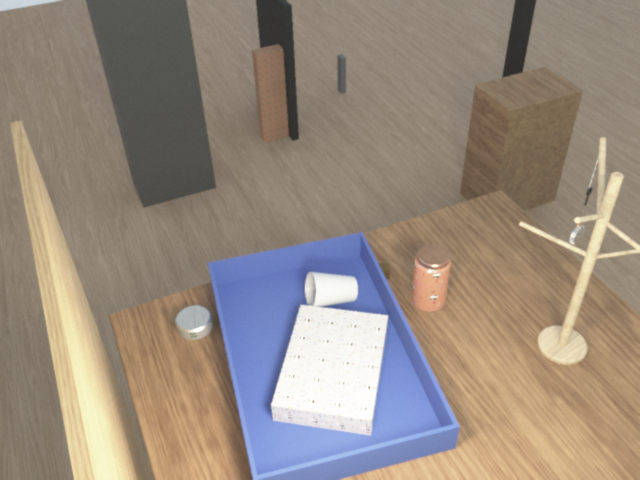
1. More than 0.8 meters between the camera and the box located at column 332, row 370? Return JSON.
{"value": true}
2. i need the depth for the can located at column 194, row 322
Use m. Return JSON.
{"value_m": 1.54}
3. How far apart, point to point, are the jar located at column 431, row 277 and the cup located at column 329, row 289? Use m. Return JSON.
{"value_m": 0.23}
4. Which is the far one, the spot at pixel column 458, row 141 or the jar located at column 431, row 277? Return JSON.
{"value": "spot at pixel column 458, row 141"}
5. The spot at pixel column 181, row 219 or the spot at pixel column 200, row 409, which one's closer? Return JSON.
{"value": "spot at pixel column 200, row 409"}
